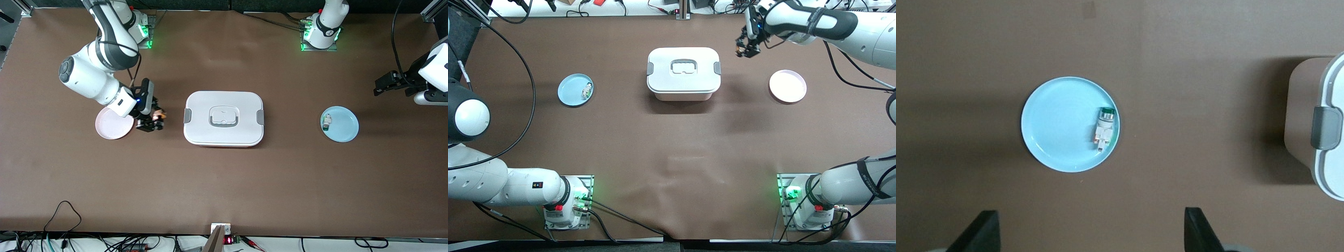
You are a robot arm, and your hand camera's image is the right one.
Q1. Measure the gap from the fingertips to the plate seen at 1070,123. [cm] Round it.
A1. Distance is 44 centimetres.

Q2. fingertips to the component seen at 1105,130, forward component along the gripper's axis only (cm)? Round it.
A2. About 41 centimetres, forward only.

